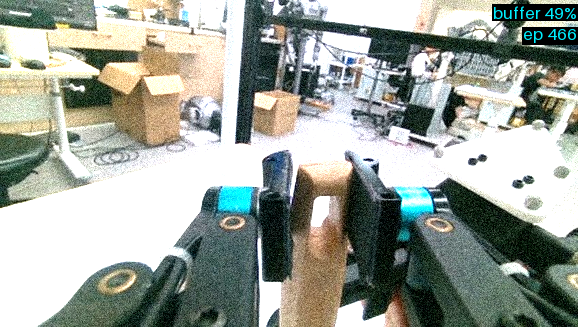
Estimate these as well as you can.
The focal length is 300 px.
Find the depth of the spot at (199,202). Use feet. Around 1.7 feet.
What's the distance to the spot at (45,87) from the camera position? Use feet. I'd say 5.6 feet.
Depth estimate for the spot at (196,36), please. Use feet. It's about 8.8 feet away.
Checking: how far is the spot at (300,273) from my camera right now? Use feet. About 0.3 feet.
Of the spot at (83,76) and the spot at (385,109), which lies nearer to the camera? The spot at (83,76) is in front.
